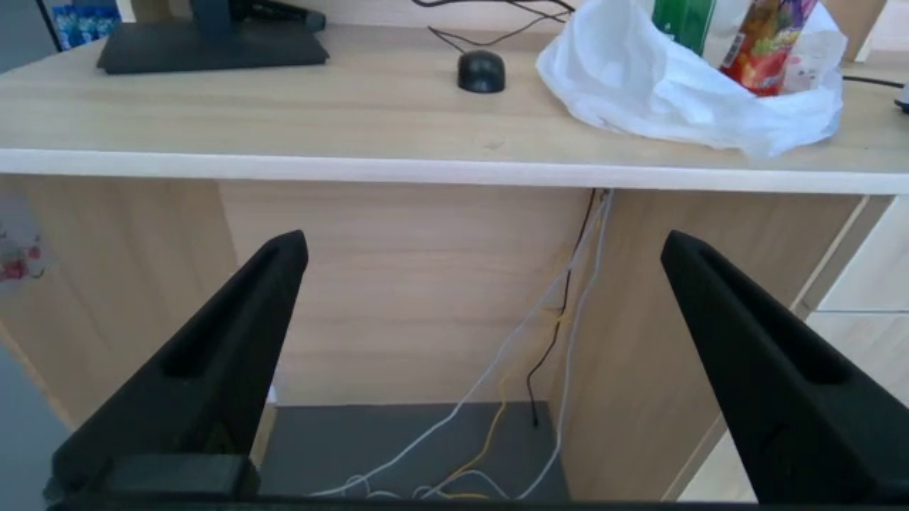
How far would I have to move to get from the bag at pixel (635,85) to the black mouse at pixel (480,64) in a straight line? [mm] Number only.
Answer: 171
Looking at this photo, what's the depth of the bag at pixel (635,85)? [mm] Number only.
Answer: 368
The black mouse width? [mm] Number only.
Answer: 49
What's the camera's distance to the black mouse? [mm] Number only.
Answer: 475
